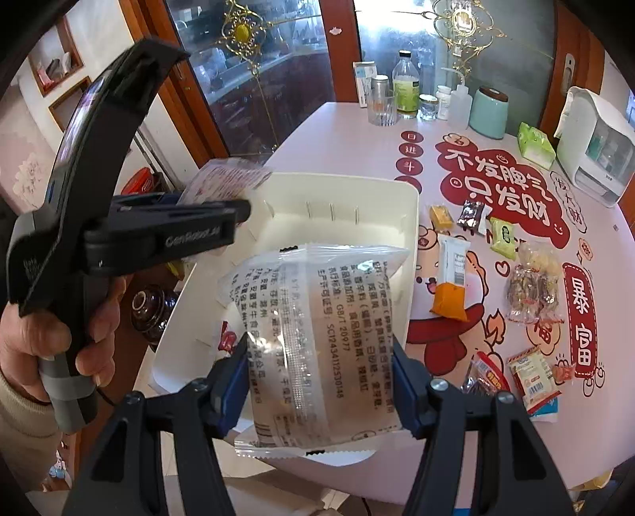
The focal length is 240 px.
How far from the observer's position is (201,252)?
4.18 inches

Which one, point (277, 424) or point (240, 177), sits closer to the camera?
point (277, 424)

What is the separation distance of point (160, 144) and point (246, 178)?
4.317ft

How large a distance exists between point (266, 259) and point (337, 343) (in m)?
0.06

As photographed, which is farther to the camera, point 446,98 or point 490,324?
point 446,98

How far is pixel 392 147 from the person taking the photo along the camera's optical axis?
463 mm

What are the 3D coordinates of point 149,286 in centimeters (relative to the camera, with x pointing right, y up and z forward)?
(-81.0, -6.2, 96.0)

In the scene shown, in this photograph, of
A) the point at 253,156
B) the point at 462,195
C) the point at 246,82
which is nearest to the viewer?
the point at 462,195

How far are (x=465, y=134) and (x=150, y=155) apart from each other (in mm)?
1412

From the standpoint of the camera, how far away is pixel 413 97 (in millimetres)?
475

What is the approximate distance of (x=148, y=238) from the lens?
77mm

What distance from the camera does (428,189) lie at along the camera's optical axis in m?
0.39

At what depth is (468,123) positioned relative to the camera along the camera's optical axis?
0.48 m

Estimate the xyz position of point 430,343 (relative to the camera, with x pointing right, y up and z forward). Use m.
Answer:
(0.134, -0.084, 0.262)

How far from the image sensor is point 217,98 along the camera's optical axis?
2.520 ft

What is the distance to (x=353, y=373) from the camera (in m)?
0.10

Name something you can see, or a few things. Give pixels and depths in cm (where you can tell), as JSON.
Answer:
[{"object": "clear packet", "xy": [318, 330]}, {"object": "table", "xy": [337, 131], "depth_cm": 52.7}, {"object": "bin", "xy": [411, 222]}]

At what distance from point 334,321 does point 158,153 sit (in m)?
1.46
